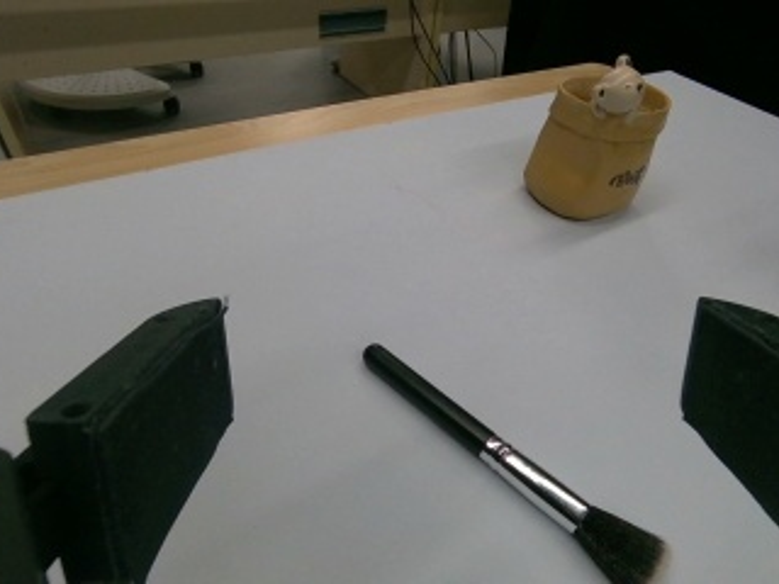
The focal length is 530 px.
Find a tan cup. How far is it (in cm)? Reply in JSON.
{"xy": [592, 152], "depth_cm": 33.6}
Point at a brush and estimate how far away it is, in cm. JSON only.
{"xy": [626, 551], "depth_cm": 18.7}
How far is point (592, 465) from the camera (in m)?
0.225
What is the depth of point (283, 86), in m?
2.011
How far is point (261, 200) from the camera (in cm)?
35.6
